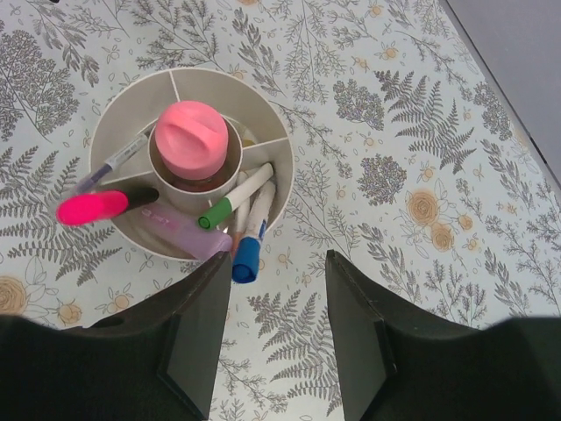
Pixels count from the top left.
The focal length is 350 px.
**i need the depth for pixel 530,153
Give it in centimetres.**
The depth is 44.3 centimetres.

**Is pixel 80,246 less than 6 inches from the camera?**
no

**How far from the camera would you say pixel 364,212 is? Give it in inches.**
Depth: 14.9 inches.

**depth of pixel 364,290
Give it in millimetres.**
Looks like 97 millimetres.

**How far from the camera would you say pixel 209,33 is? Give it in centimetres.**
About 37.3 centimetres.

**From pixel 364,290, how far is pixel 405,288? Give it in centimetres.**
Straight line: 30.6 centimetres.

